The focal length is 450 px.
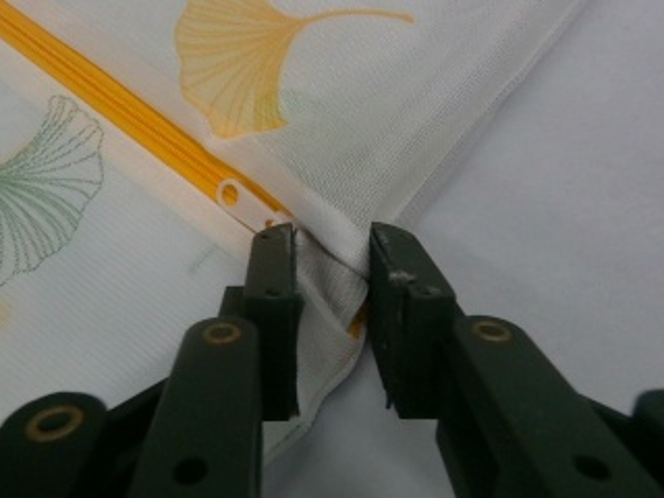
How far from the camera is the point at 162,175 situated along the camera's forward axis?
0.12 metres

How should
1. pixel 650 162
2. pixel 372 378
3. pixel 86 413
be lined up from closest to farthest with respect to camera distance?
1. pixel 86 413
2. pixel 372 378
3. pixel 650 162

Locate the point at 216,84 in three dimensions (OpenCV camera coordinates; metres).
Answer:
(-0.032, -0.045, 0.122)

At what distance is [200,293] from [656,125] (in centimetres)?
12.6

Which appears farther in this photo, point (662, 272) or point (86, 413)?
point (662, 272)

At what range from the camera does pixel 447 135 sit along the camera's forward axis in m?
0.11

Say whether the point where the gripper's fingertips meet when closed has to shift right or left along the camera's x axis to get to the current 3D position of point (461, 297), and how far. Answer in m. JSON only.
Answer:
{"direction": "right", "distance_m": 0.030}

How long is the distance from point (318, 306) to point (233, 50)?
7.8 cm

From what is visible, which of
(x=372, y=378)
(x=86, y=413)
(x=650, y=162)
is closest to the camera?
(x=86, y=413)

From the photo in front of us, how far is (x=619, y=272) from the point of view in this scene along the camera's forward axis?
0.372 ft

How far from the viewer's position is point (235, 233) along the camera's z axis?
0.10 meters

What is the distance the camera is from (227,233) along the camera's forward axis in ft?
0.33

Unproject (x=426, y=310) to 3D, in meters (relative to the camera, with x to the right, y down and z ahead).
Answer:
(0.015, 0.010, 0.071)

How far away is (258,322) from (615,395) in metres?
0.09

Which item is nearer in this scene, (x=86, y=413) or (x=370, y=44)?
(x=86, y=413)

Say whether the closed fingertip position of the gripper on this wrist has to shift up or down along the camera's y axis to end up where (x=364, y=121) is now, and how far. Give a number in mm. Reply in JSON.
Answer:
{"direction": "up", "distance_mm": 35}

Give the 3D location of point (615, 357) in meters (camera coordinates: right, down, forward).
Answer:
(0.066, 0.025, 0.108)

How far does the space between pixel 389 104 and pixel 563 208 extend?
0.05m

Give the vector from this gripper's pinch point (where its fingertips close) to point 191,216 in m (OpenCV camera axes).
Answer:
(-0.038, -0.015, 0.003)

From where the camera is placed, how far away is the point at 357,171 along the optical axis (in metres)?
0.10

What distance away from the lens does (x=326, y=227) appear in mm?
95

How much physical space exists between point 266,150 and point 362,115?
23mm

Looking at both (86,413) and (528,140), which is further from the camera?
(528,140)

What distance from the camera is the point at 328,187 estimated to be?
0.320ft

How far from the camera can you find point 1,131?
0.12 meters

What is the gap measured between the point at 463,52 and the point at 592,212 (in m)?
0.05

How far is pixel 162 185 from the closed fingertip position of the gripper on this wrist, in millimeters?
52
